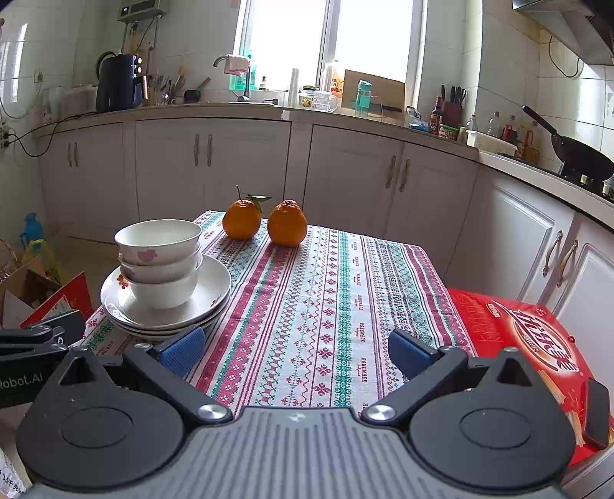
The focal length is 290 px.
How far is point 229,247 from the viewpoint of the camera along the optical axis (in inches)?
21.77

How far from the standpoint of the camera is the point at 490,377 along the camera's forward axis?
0.063 metres

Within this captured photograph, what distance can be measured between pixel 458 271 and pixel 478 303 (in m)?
0.797

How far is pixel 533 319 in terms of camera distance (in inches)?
18.13

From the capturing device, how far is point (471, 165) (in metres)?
1.041

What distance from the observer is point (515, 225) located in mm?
779

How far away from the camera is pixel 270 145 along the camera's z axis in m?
1.104

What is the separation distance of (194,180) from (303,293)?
38.65 inches

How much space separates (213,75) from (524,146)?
1.793m

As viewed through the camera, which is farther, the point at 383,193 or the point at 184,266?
the point at 383,193

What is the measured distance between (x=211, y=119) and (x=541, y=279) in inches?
52.85

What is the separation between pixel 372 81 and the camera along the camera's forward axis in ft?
4.276

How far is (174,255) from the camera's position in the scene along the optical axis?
294 mm

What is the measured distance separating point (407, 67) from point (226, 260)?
162.0cm

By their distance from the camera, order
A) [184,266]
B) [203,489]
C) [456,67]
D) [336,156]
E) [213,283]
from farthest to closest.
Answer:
[456,67] → [336,156] → [213,283] → [184,266] → [203,489]

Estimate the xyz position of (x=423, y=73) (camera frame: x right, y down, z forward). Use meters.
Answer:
(0.724, -1.100, 1.270)

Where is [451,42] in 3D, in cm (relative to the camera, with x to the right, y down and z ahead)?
(91.3, -131.8, 113.1)

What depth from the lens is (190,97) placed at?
1382 millimetres

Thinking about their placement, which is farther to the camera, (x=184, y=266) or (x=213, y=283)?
(x=213, y=283)

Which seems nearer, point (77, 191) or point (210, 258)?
point (210, 258)

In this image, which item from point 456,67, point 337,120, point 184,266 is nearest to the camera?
point 184,266

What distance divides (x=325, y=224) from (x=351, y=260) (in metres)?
0.705

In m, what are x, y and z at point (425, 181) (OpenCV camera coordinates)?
(0.550, -0.355, 1.110)
